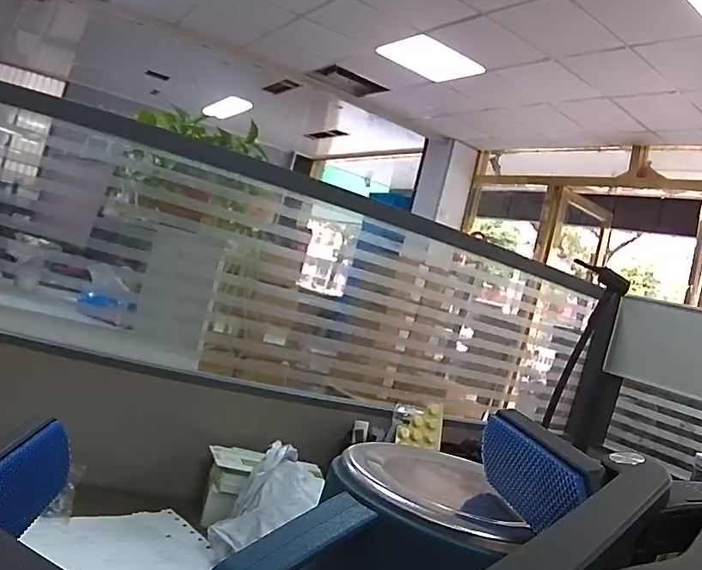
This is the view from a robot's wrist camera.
[request] Tell me the distance from the viewpoint to pixel column 575, row 352. (in cm) Roughly is fine.
[reply] 82
[request] For this image, determine the depth of pixel column 361, row 99. (in cm) Roughly is fine.
[reply] 504
[request] How much distance lies between pixel column 638, row 327 and pixel column 21, row 211, point to point in cm? Roughly is fine.
[reply] 79
[request] Can you tell how far pixel column 674, row 455 is from the camera in cm? Roughly is fine.
[reply] 76
